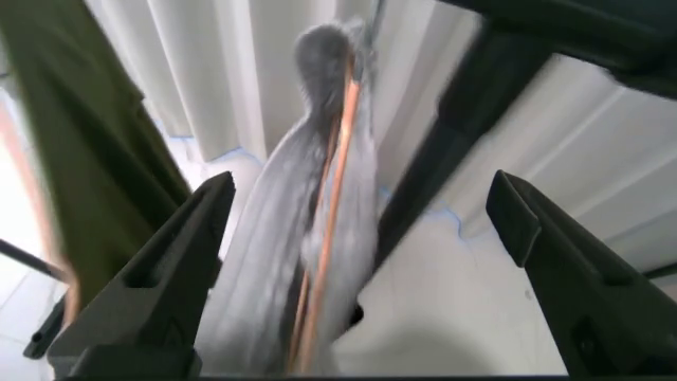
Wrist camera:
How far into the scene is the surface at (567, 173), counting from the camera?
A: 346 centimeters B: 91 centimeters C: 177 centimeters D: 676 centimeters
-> B: 91 centimeters
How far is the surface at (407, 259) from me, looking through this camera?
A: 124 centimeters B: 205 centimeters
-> A: 124 centimeters
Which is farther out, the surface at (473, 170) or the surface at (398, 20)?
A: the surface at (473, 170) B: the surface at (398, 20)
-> A: the surface at (473, 170)
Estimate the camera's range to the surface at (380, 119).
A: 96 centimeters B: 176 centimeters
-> A: 96 centimeters
